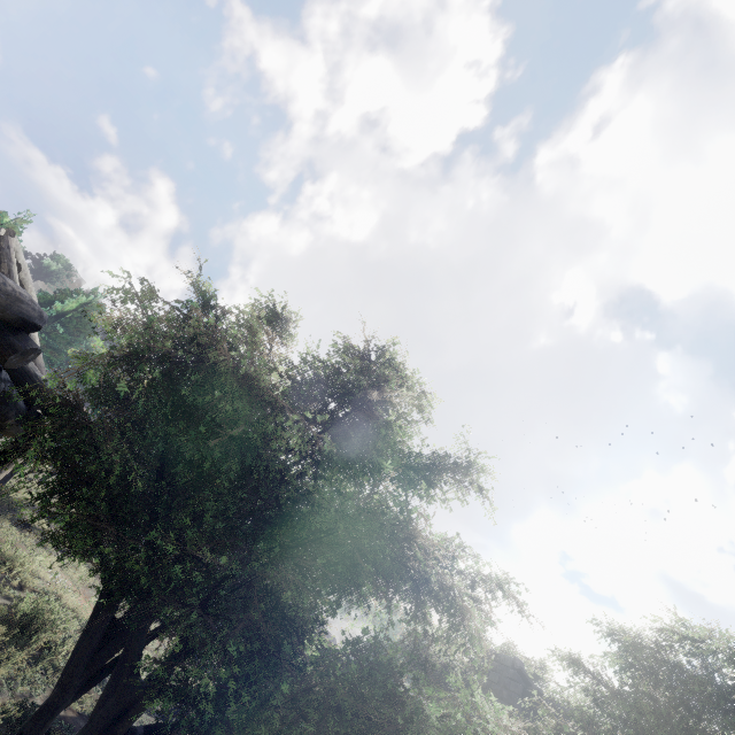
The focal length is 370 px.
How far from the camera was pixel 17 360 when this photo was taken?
4789mm

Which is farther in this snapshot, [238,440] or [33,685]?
[33,685]

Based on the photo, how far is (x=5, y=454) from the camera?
7.16m

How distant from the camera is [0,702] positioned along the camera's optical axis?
7.20m

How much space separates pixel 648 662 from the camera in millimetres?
7047

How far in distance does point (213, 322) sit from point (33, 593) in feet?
43.7

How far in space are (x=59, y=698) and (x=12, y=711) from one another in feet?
14.7

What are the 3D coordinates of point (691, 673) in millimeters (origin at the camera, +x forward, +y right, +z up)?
(6270, 5535, -5221)

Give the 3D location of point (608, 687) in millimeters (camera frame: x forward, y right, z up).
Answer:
(6625, 4337, -5766)

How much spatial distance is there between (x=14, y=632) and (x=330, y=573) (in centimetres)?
1094

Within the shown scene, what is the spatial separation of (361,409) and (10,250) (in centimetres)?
1463

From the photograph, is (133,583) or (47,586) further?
(47,586)

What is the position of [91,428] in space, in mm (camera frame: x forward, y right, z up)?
(4375, -3288, -731)

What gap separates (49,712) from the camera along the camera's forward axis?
15.3 feet

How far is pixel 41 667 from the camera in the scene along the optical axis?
8.96 meters

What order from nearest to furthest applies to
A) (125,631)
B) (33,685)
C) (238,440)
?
(238,440), (125,631), (33,685)

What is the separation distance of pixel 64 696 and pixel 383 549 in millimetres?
4769

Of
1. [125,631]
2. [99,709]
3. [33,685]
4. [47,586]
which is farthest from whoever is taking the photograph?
[47,586]

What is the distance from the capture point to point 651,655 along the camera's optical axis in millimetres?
6707

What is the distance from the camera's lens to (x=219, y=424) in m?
4.63

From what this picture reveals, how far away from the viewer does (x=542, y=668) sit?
2027 centimetres

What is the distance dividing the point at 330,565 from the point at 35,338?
1878cm

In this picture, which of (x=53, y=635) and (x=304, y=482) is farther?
(x=53, y=635)
